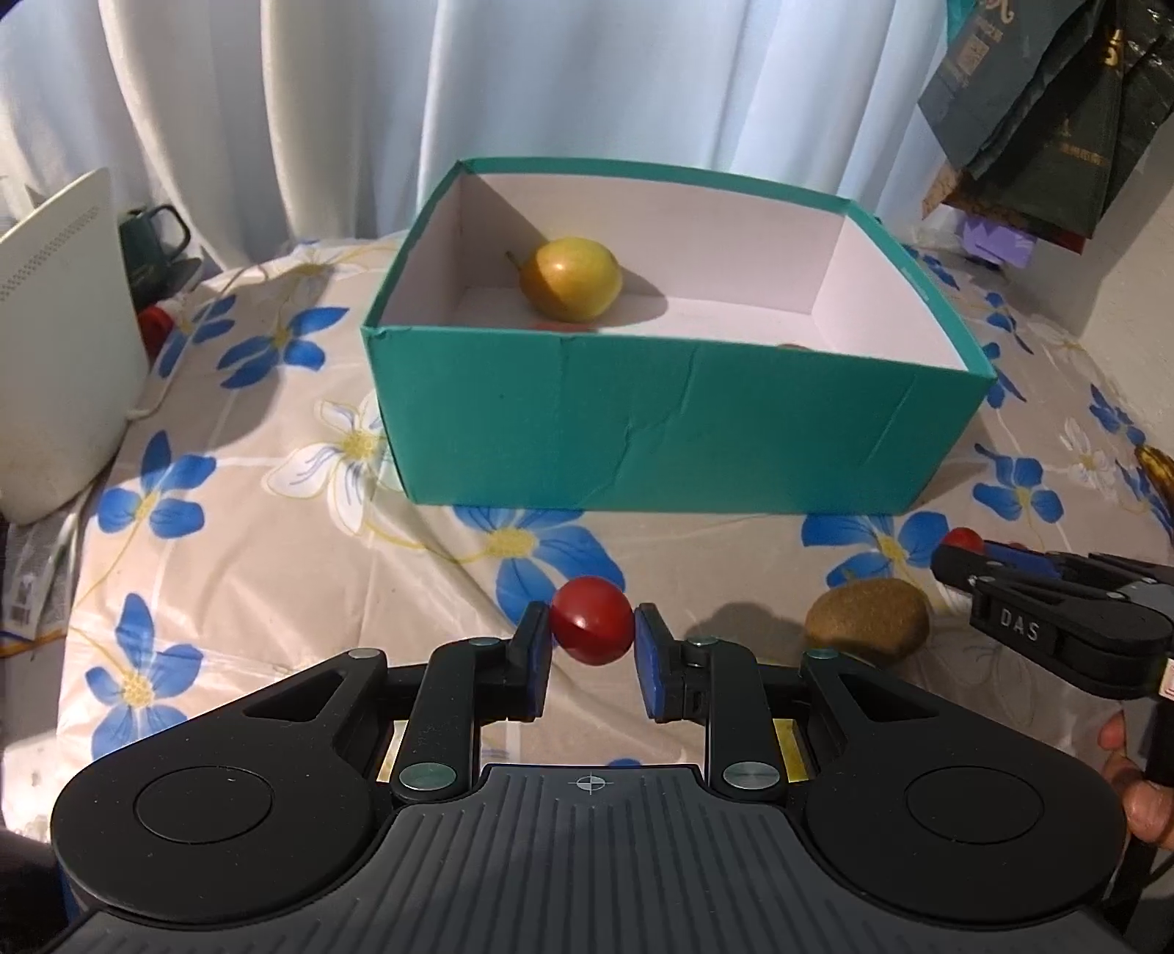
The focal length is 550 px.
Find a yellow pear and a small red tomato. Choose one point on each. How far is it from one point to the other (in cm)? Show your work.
Yellow pear: pixel (573, 277), depth ~ 33.4 cm
Small red tomato: pixel (591, 624), depth ~ 13.0 cm
Gap in the image plane ~ 16.6 cm
Depth gap = 33.4 - 13.0 = 20.4 cm
Straight-line distance = sqrt(gap in the image plane**2 + depth gap**2) = sqrt(16.6**2 + 20.4**2) = 26.3 cm
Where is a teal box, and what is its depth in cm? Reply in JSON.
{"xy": [661, 441], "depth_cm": 23.4}
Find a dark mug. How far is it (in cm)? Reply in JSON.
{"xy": [158, 235], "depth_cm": 38.9}
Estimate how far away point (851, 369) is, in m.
0.20
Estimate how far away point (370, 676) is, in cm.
8.4
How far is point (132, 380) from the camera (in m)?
0.30
